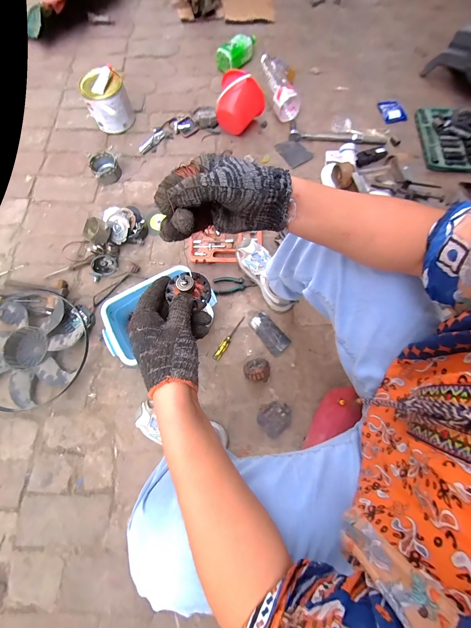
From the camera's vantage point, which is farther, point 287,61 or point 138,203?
point 287,61

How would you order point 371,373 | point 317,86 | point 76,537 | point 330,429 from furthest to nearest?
point 317,86 > point 76,537 > point 330,429 > point 371,373

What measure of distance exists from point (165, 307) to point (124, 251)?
69.5 centimetres

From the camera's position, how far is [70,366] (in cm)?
80.0

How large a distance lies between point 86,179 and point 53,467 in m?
1.00

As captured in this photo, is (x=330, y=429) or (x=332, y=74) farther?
(x=332, y=74)

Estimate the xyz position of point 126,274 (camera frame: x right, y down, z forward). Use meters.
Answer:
(-0.370, -0.132, 0.866)

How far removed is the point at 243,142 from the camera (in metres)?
1.00

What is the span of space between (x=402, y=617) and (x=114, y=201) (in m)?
1.14

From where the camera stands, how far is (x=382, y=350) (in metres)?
0.42

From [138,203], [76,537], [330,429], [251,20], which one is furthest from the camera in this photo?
[251,20]

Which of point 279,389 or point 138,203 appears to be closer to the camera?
point 279,389

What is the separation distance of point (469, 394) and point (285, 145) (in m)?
1.08

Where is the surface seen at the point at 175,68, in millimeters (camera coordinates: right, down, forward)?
(-273, -1119, 1165)

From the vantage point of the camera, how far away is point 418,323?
38.5cm

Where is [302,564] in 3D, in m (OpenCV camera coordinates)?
(0.064, 0.238, 0.243)

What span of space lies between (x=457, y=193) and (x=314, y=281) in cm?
91.6

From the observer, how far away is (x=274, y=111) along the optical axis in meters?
1.06

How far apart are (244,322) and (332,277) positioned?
1.530ft

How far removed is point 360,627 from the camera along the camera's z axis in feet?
0.57

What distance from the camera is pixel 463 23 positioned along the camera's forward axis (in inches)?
51.24

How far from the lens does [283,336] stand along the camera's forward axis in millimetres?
826

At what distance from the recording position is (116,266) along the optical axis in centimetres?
87.0
